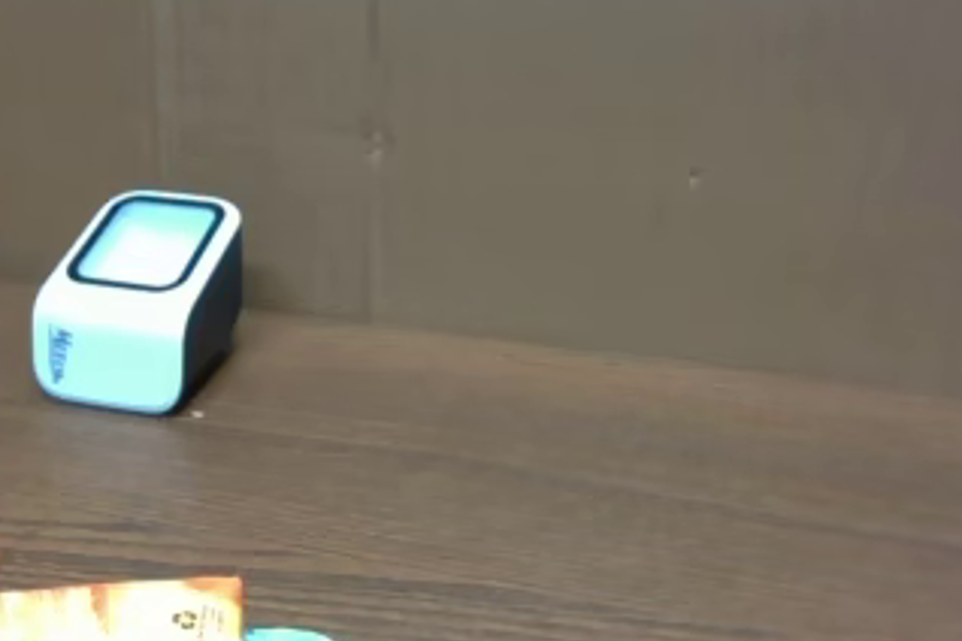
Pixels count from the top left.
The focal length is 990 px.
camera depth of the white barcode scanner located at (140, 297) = 52 centimeters.
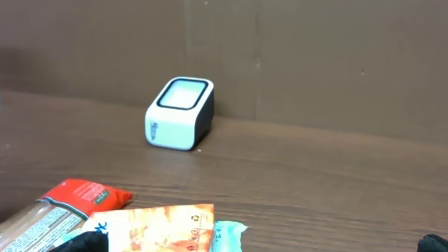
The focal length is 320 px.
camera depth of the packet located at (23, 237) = 30 centimeters.
